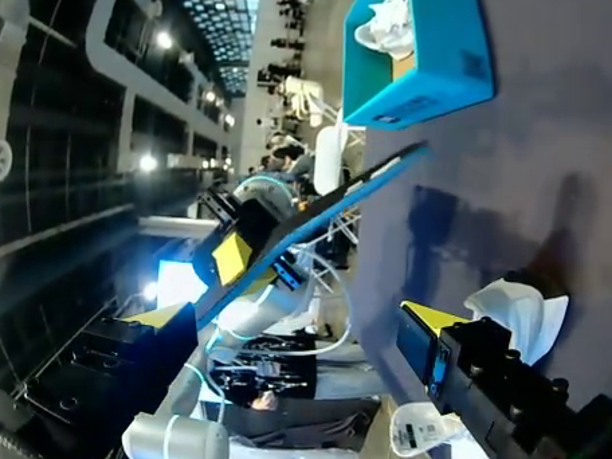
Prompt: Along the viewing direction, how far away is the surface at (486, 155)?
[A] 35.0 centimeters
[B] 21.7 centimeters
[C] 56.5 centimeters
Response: A

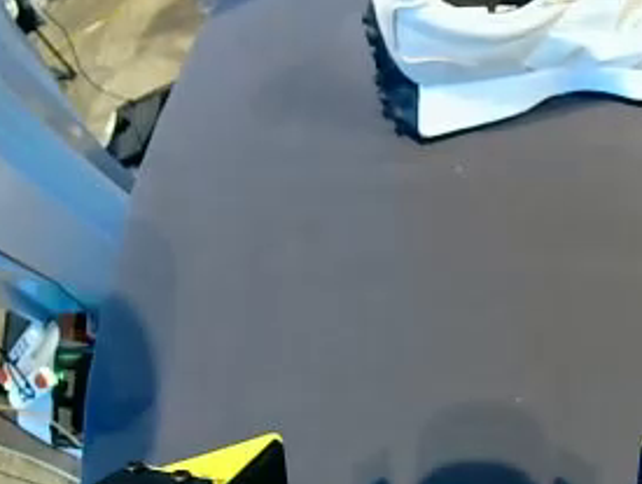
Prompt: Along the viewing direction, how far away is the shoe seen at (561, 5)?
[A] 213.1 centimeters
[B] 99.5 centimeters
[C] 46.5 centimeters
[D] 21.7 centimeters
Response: D

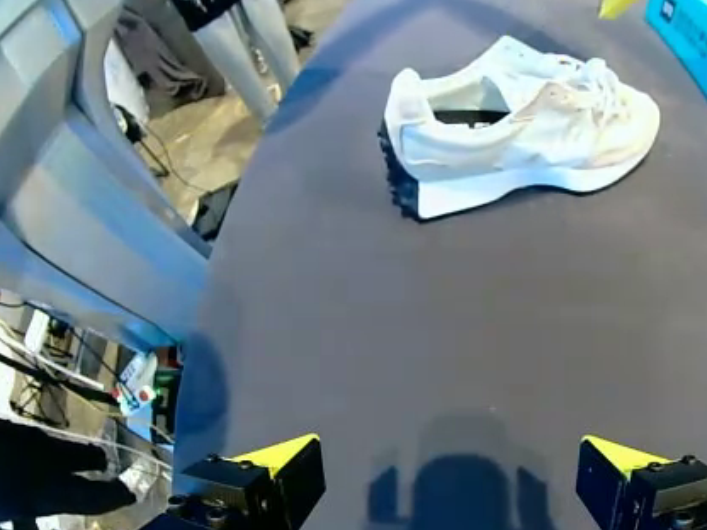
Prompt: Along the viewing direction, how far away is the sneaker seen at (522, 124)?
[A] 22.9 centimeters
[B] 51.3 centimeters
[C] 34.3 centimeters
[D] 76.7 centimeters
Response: A

